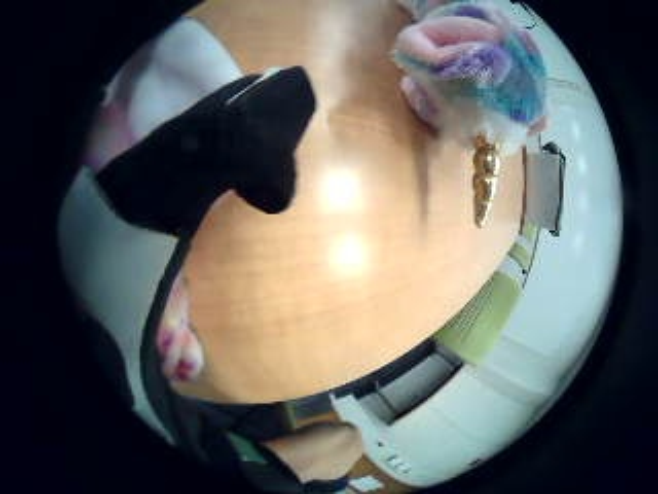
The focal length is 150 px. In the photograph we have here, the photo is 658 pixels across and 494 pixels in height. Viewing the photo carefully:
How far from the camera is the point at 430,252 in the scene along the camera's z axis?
0.273ft

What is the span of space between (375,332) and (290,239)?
0.230 ft

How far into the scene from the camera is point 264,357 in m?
0.057

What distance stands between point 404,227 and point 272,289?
0.211 feet

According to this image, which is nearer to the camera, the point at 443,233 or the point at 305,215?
the point at 305,215

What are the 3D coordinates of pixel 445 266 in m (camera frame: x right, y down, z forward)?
(0.077, 0.020, 0.093)

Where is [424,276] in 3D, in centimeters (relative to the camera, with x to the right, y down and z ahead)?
(5.5, 2.4, 8.5)

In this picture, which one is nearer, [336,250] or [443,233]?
[336,250]

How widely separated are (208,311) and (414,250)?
100 millimetres

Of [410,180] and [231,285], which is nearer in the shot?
[231,285]

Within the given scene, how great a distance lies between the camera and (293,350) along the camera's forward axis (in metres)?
0.061

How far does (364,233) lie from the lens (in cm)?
6.4

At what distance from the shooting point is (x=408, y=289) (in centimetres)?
8.1

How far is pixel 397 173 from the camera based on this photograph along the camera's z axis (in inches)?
2.55

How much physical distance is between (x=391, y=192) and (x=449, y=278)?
0.285 feet

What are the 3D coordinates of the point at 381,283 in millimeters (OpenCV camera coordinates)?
(23, 22, 72)

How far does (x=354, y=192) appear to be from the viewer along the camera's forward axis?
0.059 m

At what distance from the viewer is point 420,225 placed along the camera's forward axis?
76 millimetres

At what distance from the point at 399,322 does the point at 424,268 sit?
3.6 cm

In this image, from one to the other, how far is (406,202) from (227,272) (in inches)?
3.19

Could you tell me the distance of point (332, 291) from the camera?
0.208ft
